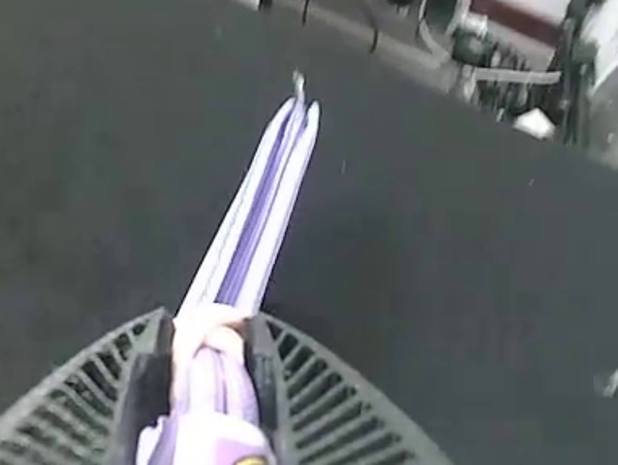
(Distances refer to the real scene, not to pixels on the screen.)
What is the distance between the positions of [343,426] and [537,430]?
311 millimetres

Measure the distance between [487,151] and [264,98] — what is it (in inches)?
5.78

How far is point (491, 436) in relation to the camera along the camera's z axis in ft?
1.23

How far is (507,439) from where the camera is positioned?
37.6cm

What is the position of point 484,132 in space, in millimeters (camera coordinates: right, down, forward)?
(113, -65, 482)

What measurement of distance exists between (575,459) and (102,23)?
0.35 m

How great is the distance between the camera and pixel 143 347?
0.12m

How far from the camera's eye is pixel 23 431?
0.10m

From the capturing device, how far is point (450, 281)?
0.41 m

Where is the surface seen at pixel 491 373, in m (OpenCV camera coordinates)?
(0.094, 0.073, 0.393)

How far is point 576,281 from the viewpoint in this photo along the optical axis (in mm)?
442

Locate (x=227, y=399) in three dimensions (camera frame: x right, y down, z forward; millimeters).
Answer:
(-13, 26, 115)

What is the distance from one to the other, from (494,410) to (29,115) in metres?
0.29

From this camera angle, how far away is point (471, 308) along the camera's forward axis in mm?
410

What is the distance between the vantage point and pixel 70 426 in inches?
3.84

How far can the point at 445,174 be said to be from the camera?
453 mm

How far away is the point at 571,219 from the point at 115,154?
0.913 ft
